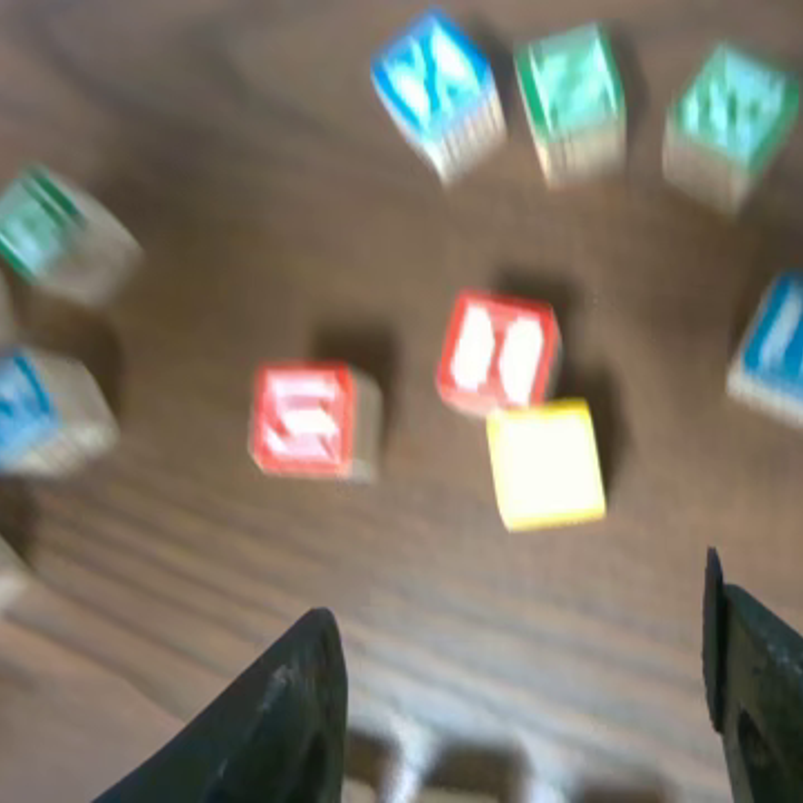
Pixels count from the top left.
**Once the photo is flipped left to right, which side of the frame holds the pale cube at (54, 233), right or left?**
Right.

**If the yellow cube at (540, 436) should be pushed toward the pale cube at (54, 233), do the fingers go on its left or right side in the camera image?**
Right.

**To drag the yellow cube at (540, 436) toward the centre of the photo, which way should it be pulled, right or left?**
Left.

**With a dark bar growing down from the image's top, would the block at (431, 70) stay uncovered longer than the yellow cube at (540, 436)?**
No.

